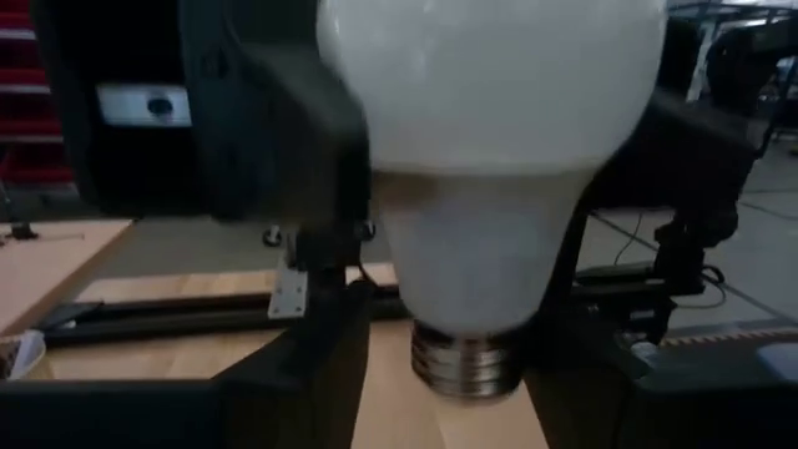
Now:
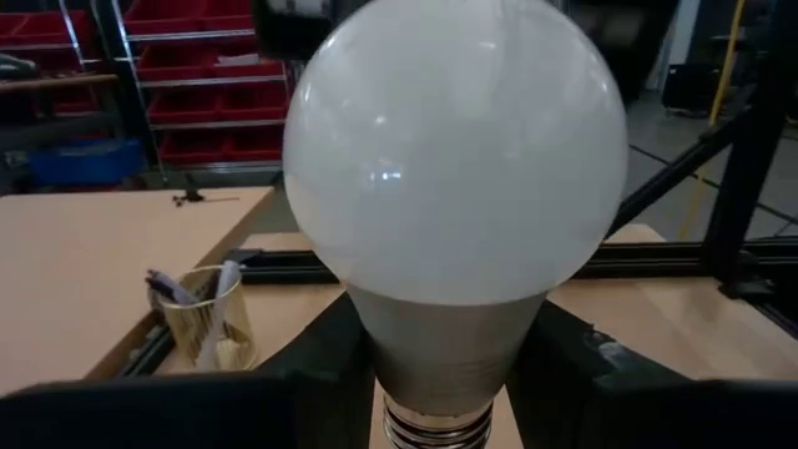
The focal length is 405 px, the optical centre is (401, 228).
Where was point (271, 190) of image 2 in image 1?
[129, 224]
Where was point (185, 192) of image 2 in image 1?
[10, 228]
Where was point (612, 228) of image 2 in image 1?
hidden
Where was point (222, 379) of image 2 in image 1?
on the gripper
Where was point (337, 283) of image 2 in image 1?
[188, 337]
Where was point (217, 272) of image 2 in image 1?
[18, 345]
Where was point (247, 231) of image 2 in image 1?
[90, 277]
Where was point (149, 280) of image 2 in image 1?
out of view
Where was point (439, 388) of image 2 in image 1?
moved
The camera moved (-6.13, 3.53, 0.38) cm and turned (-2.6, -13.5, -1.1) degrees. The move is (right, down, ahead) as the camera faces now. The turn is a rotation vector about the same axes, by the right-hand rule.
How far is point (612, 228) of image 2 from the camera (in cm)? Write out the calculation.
Same point in image 1: hidden, so can't triangulate
Depth by eye ≈ 55.4 cm
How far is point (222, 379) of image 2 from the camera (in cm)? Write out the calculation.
Same point in image 1: it moves with the camera, so can't triangulate
Depth by eye ≈ 3.6 cm
